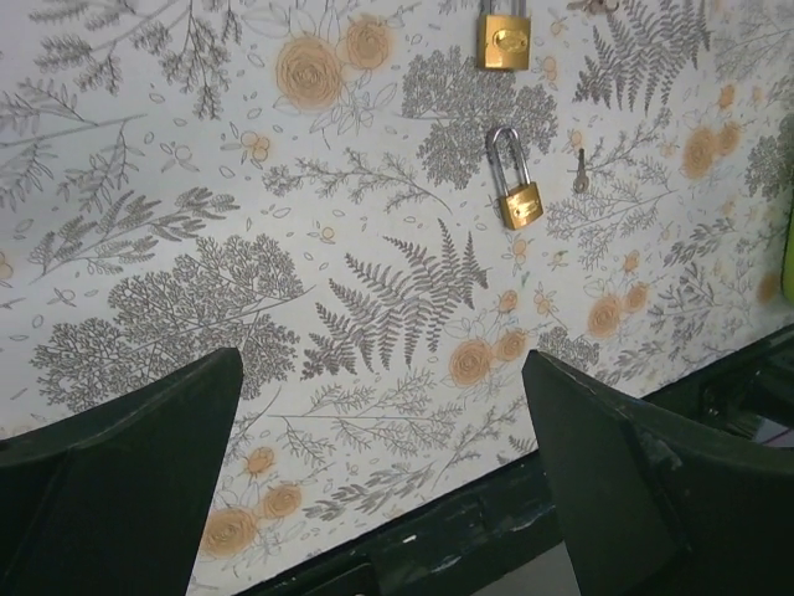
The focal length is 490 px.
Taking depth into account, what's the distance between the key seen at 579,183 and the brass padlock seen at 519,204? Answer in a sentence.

Taking depth into account, the key seen at 579,183 and the brass padlock seen at 519,204 are 6.9 centimetres apart.

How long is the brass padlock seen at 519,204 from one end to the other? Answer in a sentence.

From one end to the other, the brass padlock seen at 519,204 is roughly 7.2 centimetres.

